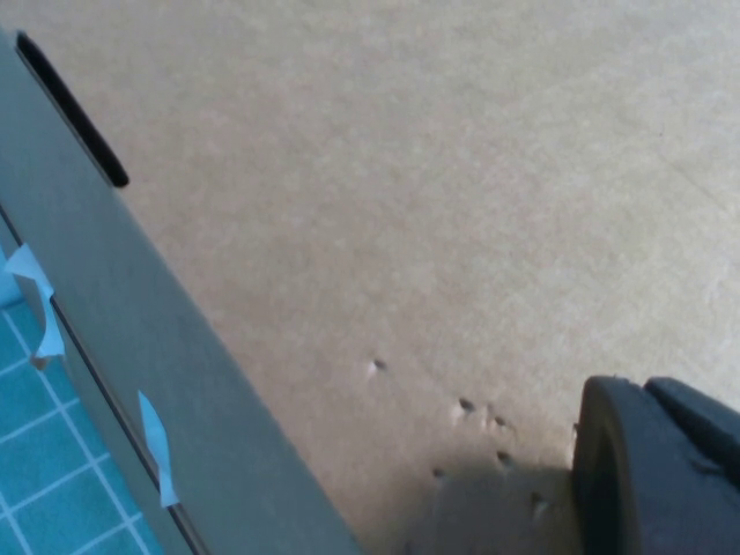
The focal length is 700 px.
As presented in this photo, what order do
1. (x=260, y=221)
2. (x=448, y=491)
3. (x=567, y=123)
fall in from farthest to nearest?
1. (x=567, y=123)
2. (x=260, y=221)
3. (x=448, y=491)

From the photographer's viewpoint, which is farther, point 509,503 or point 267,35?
point 267,35

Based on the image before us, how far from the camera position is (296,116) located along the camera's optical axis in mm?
157

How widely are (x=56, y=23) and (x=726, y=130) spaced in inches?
6.46

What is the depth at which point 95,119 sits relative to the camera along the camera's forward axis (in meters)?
0.15

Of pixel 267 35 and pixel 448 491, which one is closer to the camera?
pixel 448 491

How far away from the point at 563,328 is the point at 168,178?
0.273 ft

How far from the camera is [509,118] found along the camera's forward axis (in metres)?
0.17

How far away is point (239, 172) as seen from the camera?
14.4 centimetres

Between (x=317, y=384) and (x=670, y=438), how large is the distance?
55 millimetres

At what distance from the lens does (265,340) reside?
0.12 metres

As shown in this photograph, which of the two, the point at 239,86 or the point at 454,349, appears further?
the point at 239,86

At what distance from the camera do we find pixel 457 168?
0.16 m

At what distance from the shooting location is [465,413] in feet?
0.40

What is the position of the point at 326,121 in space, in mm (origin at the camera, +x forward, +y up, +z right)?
(157, 37, -8)

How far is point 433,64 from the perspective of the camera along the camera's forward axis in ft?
0.57

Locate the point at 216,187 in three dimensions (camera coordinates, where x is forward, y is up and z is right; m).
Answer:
(0.141, 0.020, -0.029)

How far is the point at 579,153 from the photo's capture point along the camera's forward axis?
0.17m

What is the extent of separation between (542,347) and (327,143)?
0.208 feet

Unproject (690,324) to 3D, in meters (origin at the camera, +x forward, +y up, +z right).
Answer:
(0.143, -0.008, 0.066)

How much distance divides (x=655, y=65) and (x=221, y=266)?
13.2 cm

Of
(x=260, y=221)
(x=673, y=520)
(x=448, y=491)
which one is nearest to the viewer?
(x=673, y=520)

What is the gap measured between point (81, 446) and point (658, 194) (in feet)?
1.10
